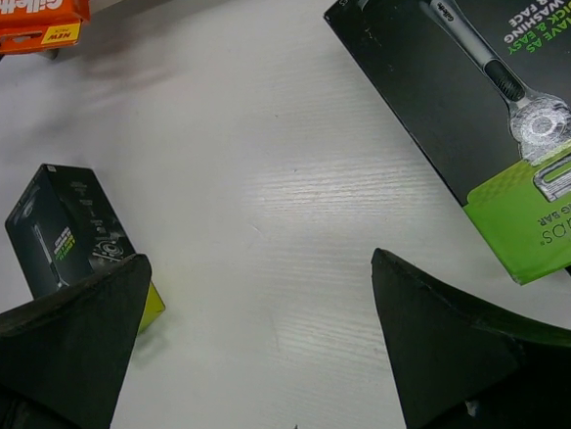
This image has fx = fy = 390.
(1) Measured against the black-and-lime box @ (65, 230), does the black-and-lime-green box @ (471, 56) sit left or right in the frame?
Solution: Right.
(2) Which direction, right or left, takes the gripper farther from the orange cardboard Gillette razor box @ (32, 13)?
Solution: Right.
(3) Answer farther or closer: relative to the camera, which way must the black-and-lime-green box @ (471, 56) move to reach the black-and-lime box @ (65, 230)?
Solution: Farther.
